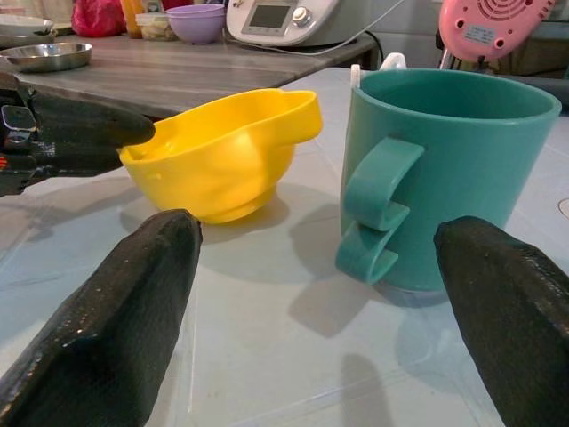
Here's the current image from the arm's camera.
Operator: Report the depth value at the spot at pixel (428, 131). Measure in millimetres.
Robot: Roughly 126 millimetres
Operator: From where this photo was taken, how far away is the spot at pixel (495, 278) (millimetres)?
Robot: Roughly 72 millimetres
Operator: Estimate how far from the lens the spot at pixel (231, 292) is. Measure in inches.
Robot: Roughly 6.9 inches
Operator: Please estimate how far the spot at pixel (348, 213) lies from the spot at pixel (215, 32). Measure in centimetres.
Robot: Roughly 89.2 centimetres
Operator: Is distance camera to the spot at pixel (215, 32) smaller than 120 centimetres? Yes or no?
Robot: Yes
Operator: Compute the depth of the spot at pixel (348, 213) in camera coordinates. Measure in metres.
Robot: Roughly 0.130 metres
